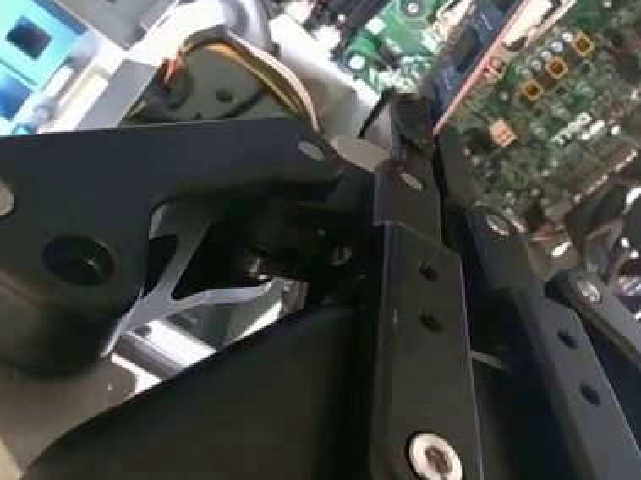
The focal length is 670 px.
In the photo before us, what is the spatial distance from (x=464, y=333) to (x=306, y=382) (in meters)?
0.021

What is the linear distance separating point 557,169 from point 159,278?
351 mm

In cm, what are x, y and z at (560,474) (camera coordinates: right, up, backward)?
(2.6, -2.5, -7.2)

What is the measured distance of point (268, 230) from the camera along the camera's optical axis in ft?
0.357

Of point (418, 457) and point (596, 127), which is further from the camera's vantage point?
point (596, 127)

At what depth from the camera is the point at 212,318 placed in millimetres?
307

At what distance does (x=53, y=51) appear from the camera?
0.212 meters

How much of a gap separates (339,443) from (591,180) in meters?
0.376

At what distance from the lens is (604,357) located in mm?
102

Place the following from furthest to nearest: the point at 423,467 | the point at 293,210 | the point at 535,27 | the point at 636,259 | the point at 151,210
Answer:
the point at 535,27, the point at 636,259, the point at 293,210, the point at 151,210, the point at 423,467

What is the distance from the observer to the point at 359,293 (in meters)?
0.092

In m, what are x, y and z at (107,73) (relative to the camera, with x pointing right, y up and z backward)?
(-0.070, 0.055, -0.224)

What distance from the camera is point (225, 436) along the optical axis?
6.7 cm

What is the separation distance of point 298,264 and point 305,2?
0.250 meters

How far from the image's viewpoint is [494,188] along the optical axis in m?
0.411

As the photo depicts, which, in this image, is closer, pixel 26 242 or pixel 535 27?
pixel 26 242

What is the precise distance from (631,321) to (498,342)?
28 mm

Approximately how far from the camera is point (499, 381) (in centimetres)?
8.8

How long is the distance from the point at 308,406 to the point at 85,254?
2.9 cm

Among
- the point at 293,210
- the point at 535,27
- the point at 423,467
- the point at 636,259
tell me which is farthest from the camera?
the point at 535,27

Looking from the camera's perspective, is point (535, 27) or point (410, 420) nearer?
point (410, 420)

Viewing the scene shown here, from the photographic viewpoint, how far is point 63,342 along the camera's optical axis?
0.233ft

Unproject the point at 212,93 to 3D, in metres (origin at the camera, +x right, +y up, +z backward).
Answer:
(-0.063, 0.086, -0.394)
